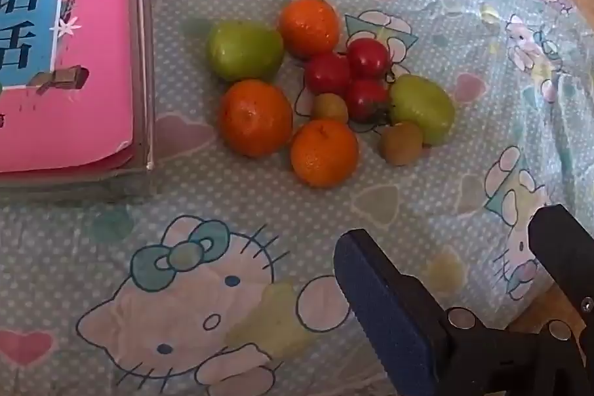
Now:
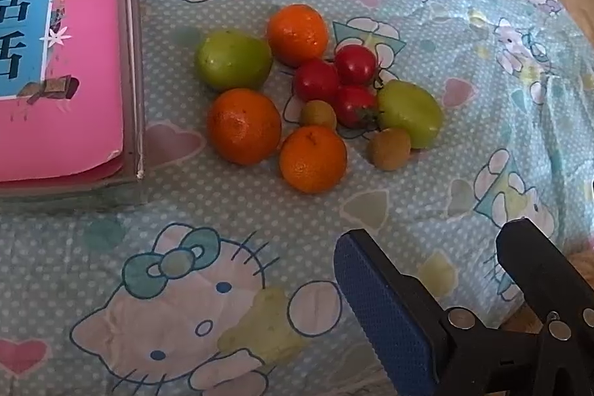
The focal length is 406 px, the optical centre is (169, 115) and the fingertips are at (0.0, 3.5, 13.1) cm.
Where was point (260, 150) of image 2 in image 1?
[271, 143]
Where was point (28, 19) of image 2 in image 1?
[38, 9]
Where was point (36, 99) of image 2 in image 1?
[45, 89]
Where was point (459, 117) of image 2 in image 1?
[471, 113]
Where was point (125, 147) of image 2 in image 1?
[135, 139]
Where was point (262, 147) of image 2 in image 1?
[273, 139]
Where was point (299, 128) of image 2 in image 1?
[310, 121]
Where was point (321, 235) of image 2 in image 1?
[331, 229]
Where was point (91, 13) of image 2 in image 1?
[101, 3]
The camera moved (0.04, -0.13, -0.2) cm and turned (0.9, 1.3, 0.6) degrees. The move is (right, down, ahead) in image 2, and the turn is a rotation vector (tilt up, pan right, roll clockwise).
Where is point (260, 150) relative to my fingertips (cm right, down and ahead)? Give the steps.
Match in image 1: (271, 143)
Lens distortion: small
Without the rotation = (271, 143) rotated by (-0.9, -1.3, -0.6) degrees = (262, 148)
Disparity in x = 262 - 260 = 2 px, too small to triangulate
Estimated depth ~ 21.5 cm
Right of the camera = (x - centre x) * depth / focal length = (260 - 169) * 21.5 / 406 = 4.8 cm
Down from the camera = (y - centre y) * depth / focal length = (150 - 115) * 21.5 / 406 = 1.9 cm
From the fingertips = (right, down, depth) - fingertips = (4.8, 1.9, 21.5) - (0.0, 3.5, 13.1) = (4.8, -1.6, 8.4) cm
Would the fingertips close on that exact spot? no
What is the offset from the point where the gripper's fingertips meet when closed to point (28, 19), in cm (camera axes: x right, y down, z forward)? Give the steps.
Match in image 1: (38, 9)
Lens distortion: small
Without the rotation = (38, 9) rotated by (-0.9, -1.3, -0.6) degrees = (27, 16)
Disparity in y = 16 - 19 = -3 px, too small to triangulate
Estimated depth ~ 26.5 cm
Right of the camera ~ -9.9 cm
Down from the camera ~ -6.7 cm
From the fingertips = (right, down, depth) - fingertips = (-9.9, -6.7, 26.5) - (0.0, 3.5, 13.1) = (-9.9, -10.2, 13.4) cm
Would the fingertips close on that exact spot? no
